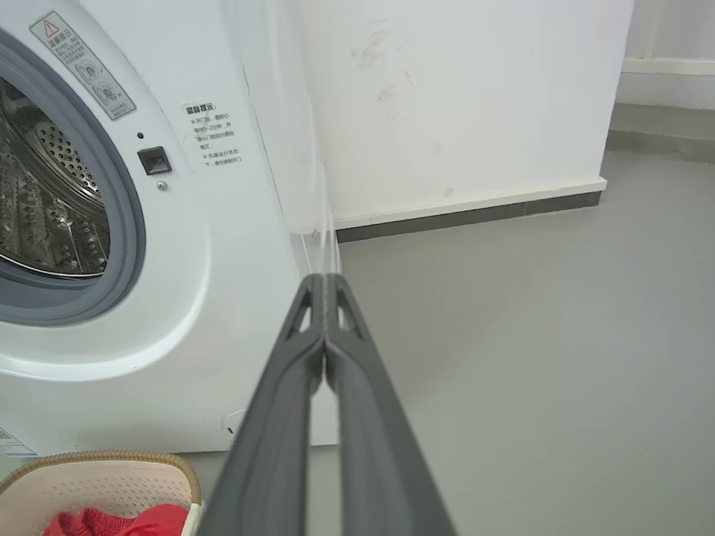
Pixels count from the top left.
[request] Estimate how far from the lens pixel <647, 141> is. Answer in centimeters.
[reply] Maybe 119.5 cm.
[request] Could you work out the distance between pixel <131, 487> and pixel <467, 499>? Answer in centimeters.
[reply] 45.3 cm or so.
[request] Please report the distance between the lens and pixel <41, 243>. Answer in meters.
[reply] I'd estimate 0.600 m.
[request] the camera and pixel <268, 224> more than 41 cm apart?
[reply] No
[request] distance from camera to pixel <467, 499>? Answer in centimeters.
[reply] 50.1 cm or so.
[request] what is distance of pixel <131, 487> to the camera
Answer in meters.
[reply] I'd estimate 0.464 m.
